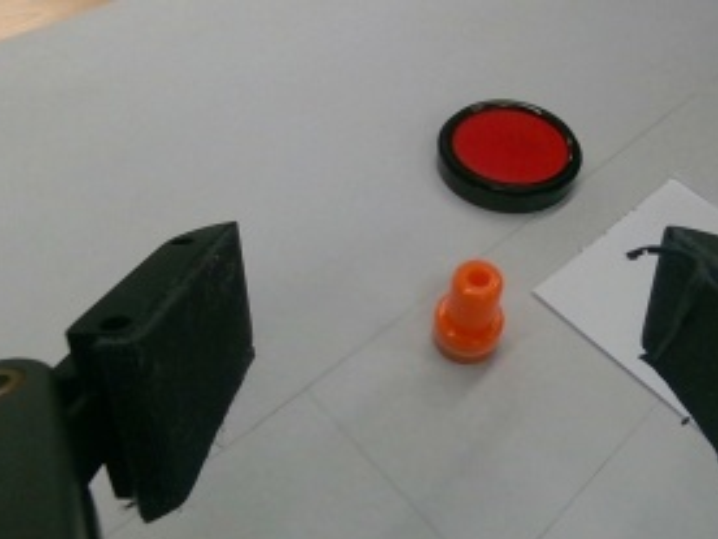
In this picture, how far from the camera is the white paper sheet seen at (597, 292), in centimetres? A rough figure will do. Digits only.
24

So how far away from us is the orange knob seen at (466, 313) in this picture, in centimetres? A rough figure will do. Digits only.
20

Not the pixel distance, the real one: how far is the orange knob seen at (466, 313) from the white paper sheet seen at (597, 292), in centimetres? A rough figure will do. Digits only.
7

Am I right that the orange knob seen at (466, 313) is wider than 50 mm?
no

